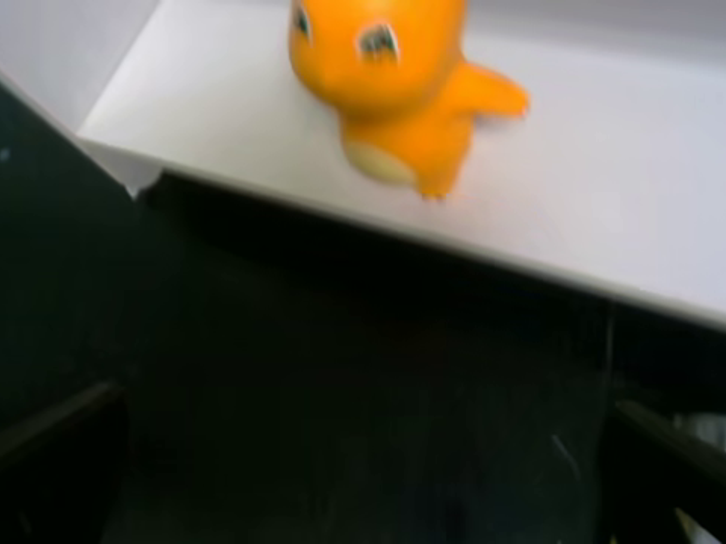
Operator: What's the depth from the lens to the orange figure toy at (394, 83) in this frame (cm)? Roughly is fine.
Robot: 17cm
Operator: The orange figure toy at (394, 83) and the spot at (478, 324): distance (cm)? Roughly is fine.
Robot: 20cm
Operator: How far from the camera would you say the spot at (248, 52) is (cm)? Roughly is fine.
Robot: 32cm
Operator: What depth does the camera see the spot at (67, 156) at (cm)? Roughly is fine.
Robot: 45cm
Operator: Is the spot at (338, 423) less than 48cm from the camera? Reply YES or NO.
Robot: YES
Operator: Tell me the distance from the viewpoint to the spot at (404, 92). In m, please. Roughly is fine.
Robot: 0.17m
